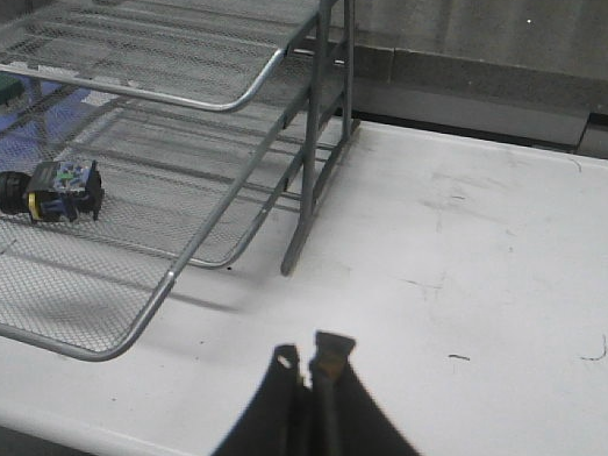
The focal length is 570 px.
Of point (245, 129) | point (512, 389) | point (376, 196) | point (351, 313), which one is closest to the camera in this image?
point (512, 389)

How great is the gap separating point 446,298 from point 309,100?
0.198 meters

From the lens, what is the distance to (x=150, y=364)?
40.7 cm

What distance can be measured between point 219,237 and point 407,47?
31.9cm

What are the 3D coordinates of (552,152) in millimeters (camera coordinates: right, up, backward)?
(287, 86, -667)

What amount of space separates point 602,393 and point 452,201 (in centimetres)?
23.5

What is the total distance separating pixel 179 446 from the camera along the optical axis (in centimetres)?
36.0

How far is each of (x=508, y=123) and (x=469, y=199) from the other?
5.50 inches

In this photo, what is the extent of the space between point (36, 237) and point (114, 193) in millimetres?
83

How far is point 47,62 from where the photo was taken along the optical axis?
17.00 inches

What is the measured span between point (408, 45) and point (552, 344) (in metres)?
0.372

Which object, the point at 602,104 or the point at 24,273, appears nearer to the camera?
the point at 24,273

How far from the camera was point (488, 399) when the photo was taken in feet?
1.303

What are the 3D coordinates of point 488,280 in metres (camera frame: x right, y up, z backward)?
(0.158, -0.045, -0.493)

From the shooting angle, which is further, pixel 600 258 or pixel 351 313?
pixel 600 258

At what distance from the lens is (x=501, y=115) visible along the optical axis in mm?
664

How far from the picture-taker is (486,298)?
1.561 feet

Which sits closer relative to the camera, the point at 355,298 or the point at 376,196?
the point at 355,298

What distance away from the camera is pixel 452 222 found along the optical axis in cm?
55.7

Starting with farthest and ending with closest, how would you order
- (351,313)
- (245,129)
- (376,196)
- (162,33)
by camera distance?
(245,129) > (376,196) > (162,33) > (351,313)

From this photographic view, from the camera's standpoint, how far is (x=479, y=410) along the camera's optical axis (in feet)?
1.279

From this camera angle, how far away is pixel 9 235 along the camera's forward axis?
510mm

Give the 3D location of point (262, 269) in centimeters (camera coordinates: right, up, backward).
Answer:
(-3.6, -3.6, -49.2)
